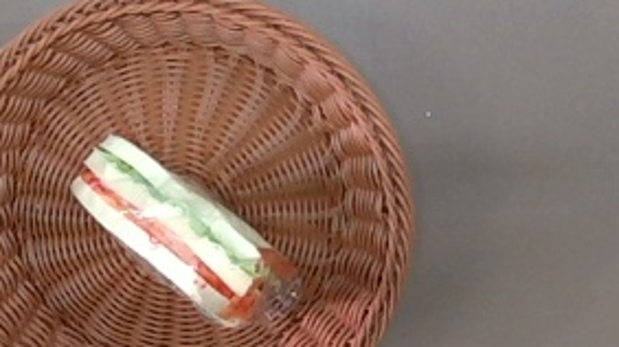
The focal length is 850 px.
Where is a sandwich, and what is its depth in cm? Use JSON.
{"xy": [178, 236], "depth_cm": 48.1}
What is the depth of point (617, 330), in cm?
59.5
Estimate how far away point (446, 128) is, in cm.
57.1
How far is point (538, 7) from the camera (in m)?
0.557
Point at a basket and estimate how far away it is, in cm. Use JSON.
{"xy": [23, 312], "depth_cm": 56.5}
